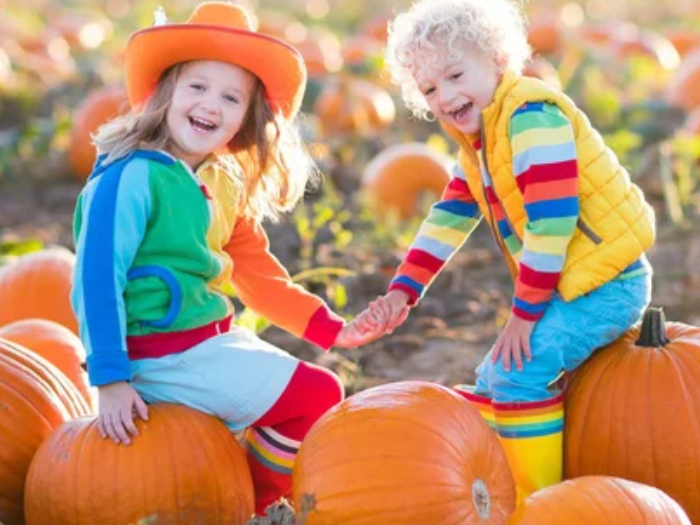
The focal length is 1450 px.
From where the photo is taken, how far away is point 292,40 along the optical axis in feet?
41.9

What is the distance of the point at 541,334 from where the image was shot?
12.4 feet

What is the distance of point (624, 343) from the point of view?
3.87 meters

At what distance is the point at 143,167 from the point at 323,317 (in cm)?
77

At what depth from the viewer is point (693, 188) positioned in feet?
26.2

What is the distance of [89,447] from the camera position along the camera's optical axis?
3581mm

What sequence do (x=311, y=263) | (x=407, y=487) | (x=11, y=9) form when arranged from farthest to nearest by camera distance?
(x=11, y=9)
(x=311, y=263)
(x=407, y=487)

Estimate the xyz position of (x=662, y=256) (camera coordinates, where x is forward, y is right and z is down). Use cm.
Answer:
(673, 145, -3)

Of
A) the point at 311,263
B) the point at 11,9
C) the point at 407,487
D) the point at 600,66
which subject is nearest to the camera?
the point at 407,487

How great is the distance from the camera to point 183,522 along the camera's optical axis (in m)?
3.57

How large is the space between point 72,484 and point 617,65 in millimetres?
8258

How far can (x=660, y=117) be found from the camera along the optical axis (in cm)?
946

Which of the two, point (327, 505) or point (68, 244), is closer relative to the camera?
point (327, 505)

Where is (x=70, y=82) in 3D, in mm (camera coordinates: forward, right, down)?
(12171, -2356, -1515)

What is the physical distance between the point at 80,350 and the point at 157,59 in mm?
1184

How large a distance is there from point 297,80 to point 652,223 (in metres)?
1.03

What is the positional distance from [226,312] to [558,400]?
0.91 meters

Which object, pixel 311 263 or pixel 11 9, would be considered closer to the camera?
pixel 311 263

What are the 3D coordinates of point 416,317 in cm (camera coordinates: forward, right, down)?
(600, 27, 23)

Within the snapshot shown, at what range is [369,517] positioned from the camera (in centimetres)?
322

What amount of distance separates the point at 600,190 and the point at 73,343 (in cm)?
181

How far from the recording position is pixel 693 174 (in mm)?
7915

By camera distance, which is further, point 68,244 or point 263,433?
point 68,244
